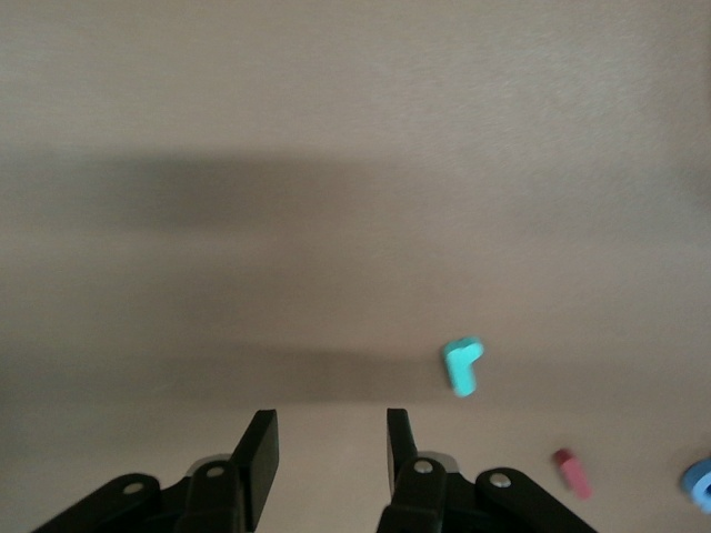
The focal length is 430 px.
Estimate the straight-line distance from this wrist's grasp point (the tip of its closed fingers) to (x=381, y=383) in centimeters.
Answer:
4.9

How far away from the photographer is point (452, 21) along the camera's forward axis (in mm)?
165

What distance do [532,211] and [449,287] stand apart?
4.9cm

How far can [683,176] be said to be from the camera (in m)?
0.18

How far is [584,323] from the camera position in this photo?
203mm

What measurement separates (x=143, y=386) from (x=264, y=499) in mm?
99

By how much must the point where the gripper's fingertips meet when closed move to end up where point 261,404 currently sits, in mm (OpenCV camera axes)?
(-37, 3, 45)

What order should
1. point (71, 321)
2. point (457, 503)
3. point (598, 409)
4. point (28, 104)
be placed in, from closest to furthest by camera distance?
point (457, 503) → point (28, 104) → point (71, 321) → point (598, 409)

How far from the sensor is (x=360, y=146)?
0.580ft

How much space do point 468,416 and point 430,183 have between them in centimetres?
11.7

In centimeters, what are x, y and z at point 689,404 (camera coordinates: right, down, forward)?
(16.8, 6.8, 21.7)

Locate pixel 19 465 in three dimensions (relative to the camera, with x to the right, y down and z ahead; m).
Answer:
(-0.170, 0.098, 0.214)

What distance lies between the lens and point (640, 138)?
0.18 meters

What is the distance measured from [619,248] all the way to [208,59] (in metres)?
0.19

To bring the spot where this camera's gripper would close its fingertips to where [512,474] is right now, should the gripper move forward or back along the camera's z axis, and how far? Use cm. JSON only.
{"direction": "back", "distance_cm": 5.6}

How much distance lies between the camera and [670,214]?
18.9 cm

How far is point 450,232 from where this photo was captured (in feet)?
0.62

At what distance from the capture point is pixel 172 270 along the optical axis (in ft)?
0.62

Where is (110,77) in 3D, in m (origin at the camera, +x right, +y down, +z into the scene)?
(-0.097, -0.076, 0.167)

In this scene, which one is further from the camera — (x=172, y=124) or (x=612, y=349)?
(x=612, y=349)

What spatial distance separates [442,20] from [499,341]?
14.0 centimetres

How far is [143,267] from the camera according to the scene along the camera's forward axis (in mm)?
188

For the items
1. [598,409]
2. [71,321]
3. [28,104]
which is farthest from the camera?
[598,409]

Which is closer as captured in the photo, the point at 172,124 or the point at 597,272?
the point at 172,124

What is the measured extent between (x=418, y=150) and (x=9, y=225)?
0.18 metres

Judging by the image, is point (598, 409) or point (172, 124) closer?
point (172, 124)

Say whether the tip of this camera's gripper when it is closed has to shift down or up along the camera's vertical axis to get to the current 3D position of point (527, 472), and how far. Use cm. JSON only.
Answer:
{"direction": "down", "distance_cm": 4.4}
